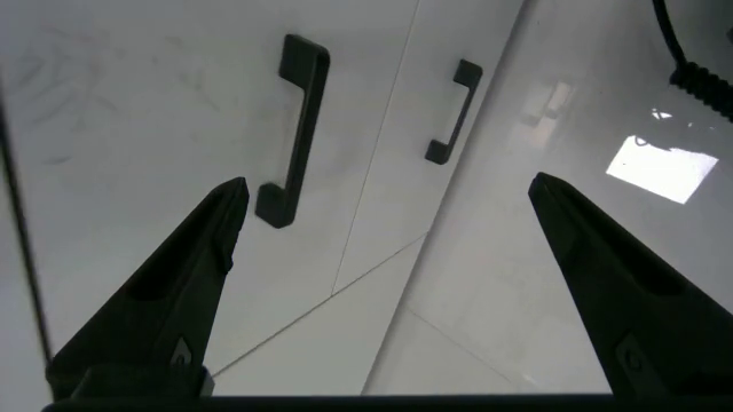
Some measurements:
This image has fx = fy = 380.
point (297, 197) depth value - 8 in
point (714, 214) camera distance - 17 in
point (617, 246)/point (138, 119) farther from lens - point (138, 119)
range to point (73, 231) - 6 in
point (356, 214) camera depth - 12 in
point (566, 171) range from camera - 20 in
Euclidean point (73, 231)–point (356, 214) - 7 in
